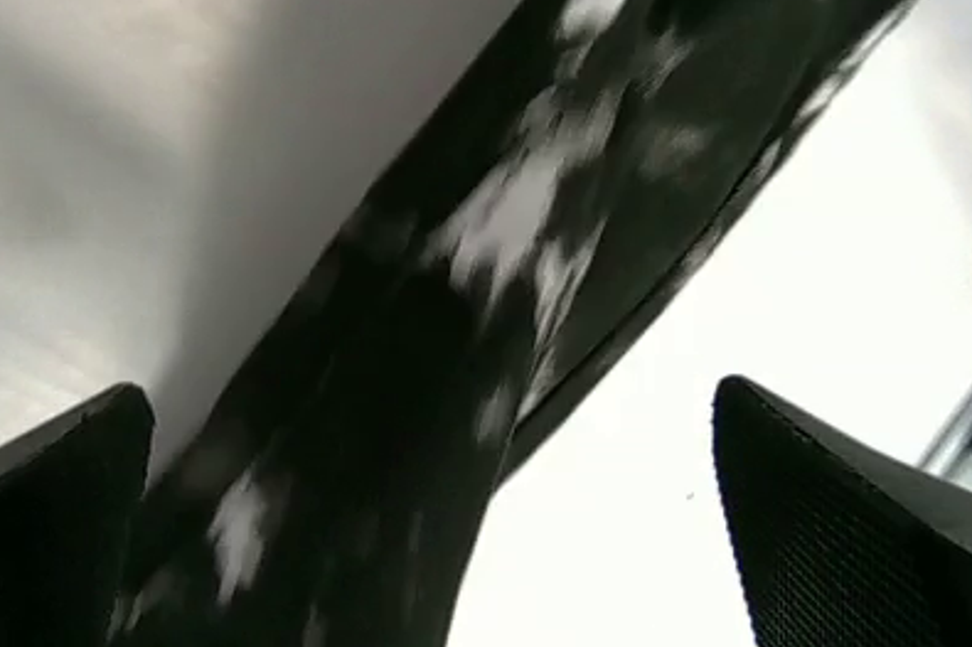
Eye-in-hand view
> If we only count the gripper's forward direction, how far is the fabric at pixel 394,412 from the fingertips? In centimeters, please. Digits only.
1.8
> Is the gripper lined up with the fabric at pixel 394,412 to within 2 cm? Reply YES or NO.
NO.
